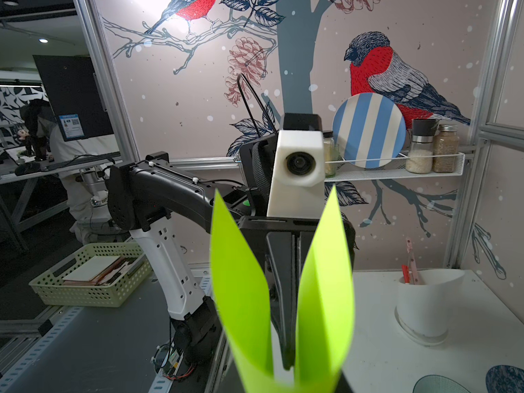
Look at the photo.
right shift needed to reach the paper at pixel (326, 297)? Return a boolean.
True

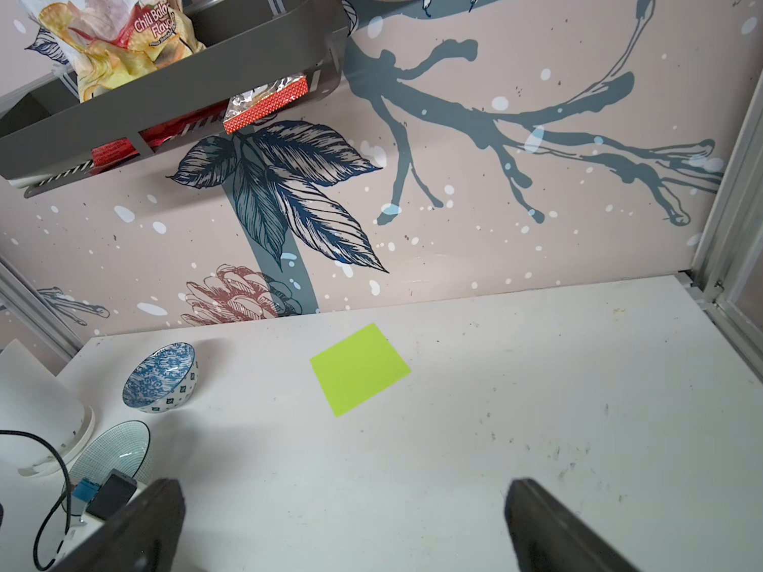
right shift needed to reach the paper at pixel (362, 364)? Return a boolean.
True

